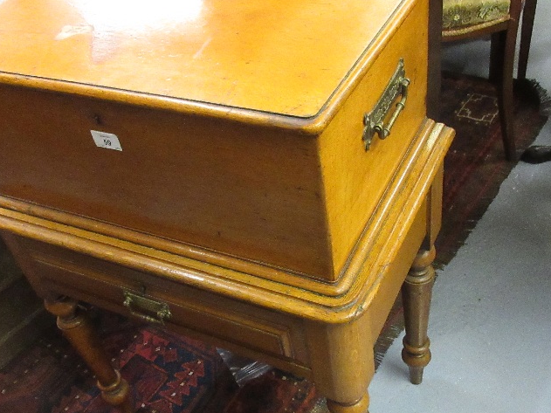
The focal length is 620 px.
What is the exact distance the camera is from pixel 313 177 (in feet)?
2.15

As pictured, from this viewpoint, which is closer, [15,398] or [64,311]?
[64,311]

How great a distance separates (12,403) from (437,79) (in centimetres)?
127

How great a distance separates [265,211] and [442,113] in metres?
1.66

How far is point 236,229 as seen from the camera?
763mm

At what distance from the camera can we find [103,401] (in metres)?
1.51

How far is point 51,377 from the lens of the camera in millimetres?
1589

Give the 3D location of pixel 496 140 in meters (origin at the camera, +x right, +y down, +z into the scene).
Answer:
(0.73, -0.22, 2.10)

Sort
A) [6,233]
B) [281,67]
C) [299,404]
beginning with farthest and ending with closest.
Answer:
[299,404] > [6,233] > [281,67]

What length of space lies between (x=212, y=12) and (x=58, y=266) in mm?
481

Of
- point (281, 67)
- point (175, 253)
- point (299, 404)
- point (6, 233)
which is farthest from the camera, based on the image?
point (299, 404)

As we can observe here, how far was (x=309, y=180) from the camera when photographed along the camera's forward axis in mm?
658

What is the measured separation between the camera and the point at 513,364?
143 cm

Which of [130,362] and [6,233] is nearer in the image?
[6,233]

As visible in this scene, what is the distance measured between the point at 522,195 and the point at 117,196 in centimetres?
142

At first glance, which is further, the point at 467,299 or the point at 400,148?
the point at 467,299

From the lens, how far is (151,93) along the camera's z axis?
0.68 m

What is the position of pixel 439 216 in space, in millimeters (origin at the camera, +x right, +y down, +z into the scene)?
(298, 18, 1132)

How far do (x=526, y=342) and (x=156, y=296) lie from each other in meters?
0.97

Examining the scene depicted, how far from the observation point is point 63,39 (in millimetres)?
827

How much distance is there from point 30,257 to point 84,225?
0.20 m

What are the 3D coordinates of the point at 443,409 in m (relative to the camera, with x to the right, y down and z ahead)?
(0.38, 0.46, 1.36)

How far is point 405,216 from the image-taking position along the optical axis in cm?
87
